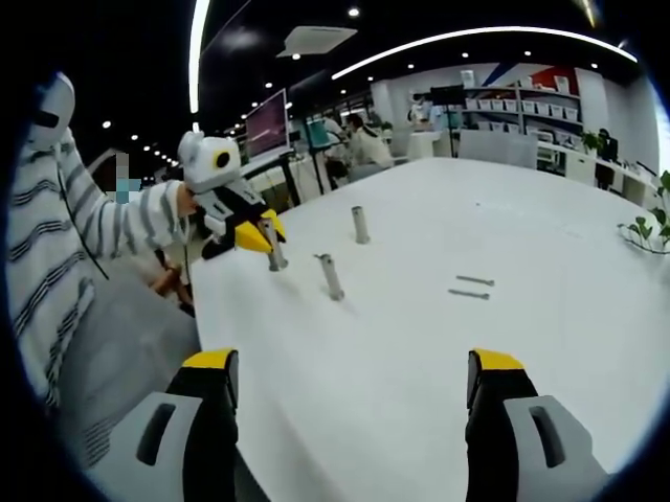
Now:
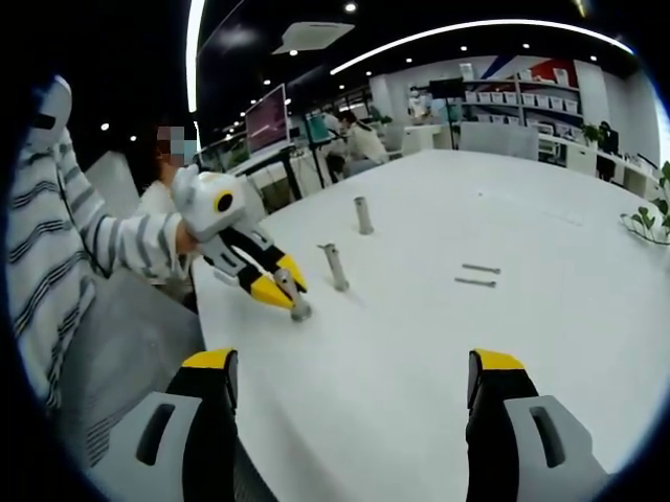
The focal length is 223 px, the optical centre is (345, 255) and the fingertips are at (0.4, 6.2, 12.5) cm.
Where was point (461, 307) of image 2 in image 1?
[455, 319]
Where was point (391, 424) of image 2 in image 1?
[385, 429]
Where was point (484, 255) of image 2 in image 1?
[480, 266]
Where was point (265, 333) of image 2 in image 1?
[263, 337]
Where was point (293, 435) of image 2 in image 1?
[292, 437]
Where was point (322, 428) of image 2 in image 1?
[318, 432]
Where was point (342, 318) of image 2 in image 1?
[338, 326]
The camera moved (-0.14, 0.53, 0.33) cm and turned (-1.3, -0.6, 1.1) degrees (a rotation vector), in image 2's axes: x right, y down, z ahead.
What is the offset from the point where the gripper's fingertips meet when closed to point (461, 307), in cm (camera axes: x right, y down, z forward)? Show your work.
Same point in image 1: (455, 319)
Lens distortion: too large to triangulate
Depth by eye ≈ 20.8 cm
Right of the camera ≈ 12.2 cm
Down from the camera ≈ 5.5 cm
From the fingertips = (right, down, depth) - fingertips = (12.2, 5.5, 20.8) - (0.4, 6.2, 12.5) = (11.8, -0.7, 8.3) cm
Between the fingers? no
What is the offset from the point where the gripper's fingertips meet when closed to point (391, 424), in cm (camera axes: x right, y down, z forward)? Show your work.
Same point in image 1: (385, 429)
Lens distortion: too large to triangulate
Depth by eye ≈ 13.2 cm
Right of the camera ≈ 3.5 cm
Down from the camera ≈ 12.9 cm
From the fingertips = (right, down, depth) - fingertips = (3.5, 12.9, 13.2) - (0.4, 6.2, 12.5) = (3.1, 6.7, 0.7) cm
Between the fingers? no
